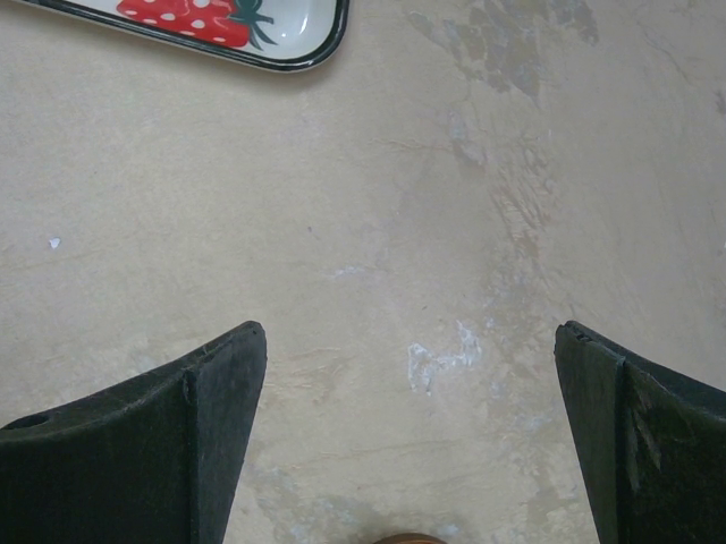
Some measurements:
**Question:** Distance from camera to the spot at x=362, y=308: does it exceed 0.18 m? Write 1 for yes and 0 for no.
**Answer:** 1

